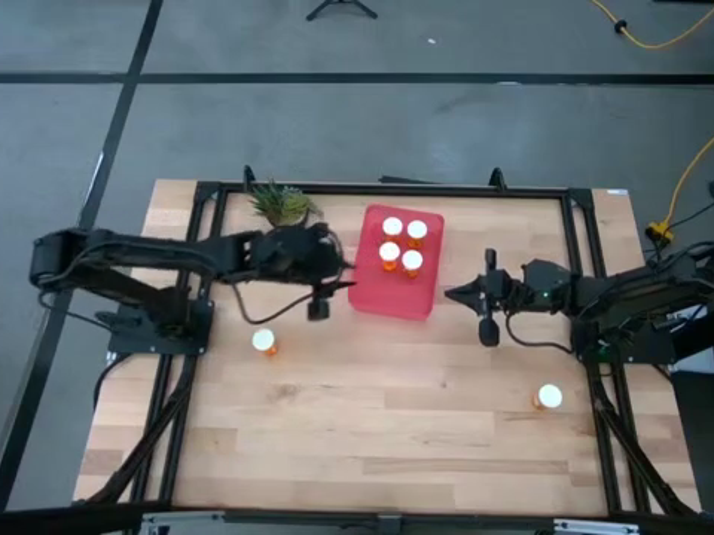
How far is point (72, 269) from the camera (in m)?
0.676
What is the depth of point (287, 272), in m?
0.824
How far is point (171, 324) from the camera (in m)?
0.918
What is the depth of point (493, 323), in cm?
87.7
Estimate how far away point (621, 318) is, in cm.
89.2
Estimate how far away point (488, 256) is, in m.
0.927
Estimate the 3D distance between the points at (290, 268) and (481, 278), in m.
0.365
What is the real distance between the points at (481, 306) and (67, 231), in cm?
70.1
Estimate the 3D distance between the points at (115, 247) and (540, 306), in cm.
71.6
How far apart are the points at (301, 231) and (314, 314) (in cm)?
16.2
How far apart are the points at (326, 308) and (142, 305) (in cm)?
33.6
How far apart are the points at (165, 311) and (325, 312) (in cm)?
31.0
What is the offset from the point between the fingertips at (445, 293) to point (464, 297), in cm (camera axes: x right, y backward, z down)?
3.4, 2.6, 0.7
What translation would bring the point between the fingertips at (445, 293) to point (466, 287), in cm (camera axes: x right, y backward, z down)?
3.9, 1.8, -1.3
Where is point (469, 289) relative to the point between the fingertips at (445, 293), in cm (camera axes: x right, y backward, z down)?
4.4, 2.2, -1.0
